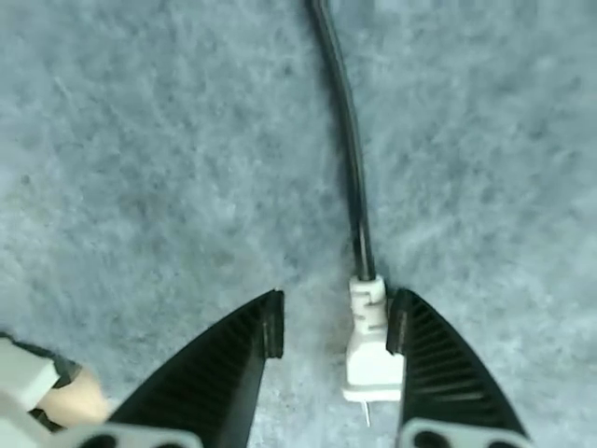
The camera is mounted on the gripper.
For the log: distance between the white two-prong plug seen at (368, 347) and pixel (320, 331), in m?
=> about 0.015 m
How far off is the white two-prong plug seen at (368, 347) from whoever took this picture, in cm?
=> about 12.8 cm
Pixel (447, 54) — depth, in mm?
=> about 95 mm
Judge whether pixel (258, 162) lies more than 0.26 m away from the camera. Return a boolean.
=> false
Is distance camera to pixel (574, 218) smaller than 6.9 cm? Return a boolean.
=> false
